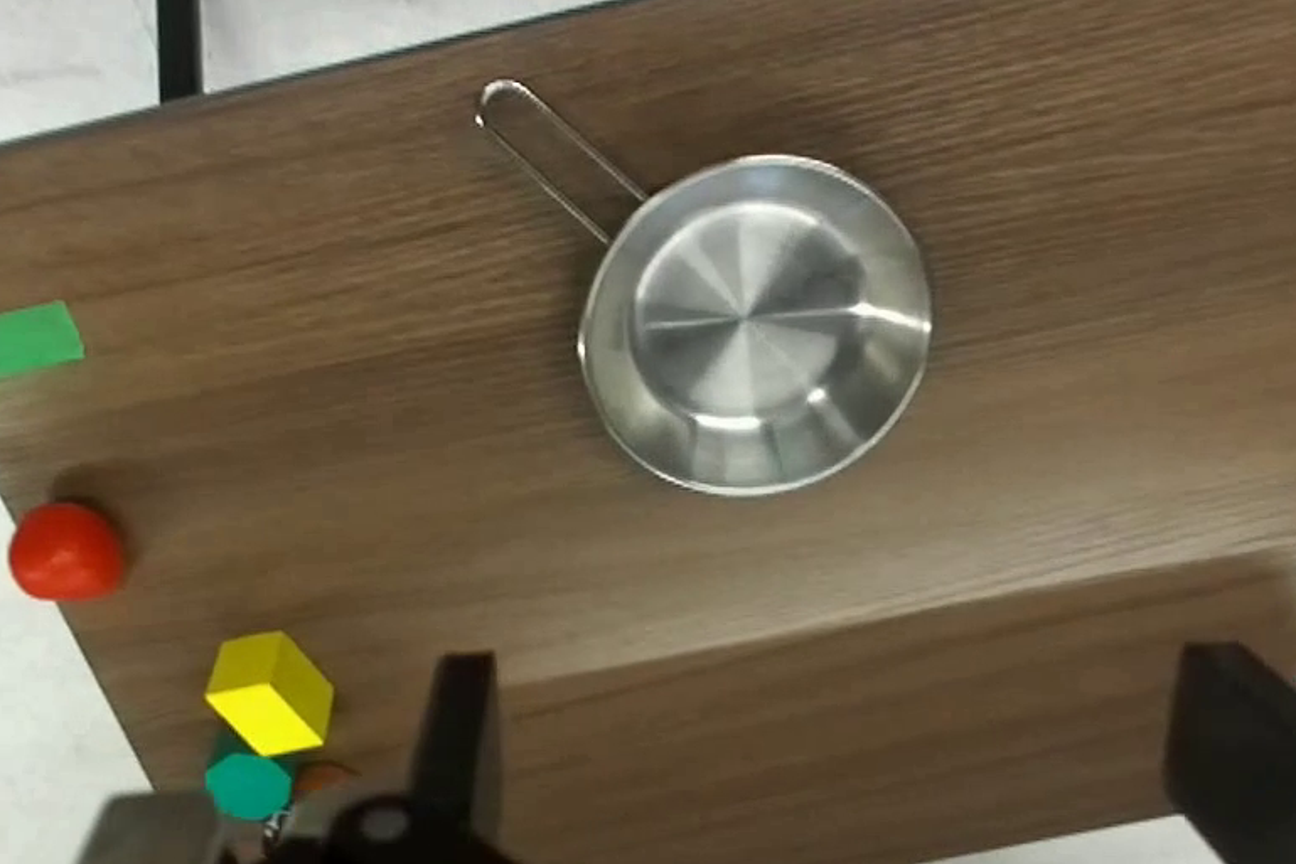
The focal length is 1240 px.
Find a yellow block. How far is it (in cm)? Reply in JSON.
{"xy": [270, 693], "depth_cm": 52.0}
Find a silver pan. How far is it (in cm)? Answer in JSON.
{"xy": [757, 319], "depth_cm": 48.7}
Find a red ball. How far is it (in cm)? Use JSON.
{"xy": [68, 549], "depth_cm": 48.9}
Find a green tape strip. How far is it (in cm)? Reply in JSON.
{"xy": [22, 339], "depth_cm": 47.5}
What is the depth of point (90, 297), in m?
0.470
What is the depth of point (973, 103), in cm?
45.3
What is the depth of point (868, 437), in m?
0.500
